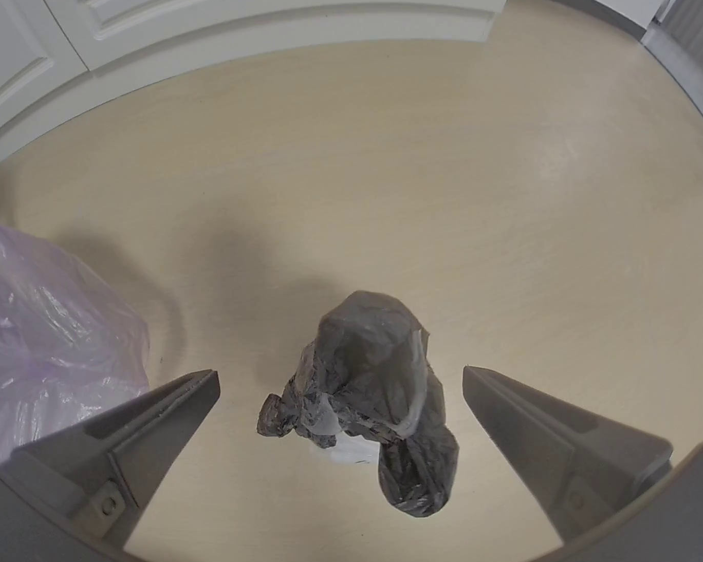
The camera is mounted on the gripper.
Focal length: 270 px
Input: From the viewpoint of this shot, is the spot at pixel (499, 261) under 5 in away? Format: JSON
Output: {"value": false}
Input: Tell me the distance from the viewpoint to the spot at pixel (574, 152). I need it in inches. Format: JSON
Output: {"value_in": 13.4}
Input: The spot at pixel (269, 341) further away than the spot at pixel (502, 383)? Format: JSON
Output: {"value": true}
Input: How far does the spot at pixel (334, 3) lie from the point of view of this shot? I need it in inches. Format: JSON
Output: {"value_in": 11.3}
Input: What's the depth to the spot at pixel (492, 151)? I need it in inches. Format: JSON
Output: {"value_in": 12.8}
